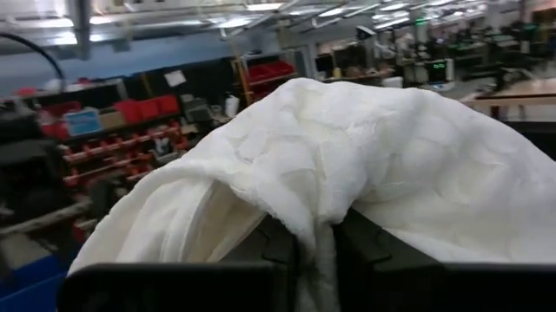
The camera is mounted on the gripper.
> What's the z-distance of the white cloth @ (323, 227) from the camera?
8.2 cm
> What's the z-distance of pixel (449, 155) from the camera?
9.9 cm
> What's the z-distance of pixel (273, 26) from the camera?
550.9 cm
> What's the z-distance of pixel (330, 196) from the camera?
8.2 cm
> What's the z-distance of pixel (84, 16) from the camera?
297.2 cm
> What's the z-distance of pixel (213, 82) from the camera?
514.3 cm
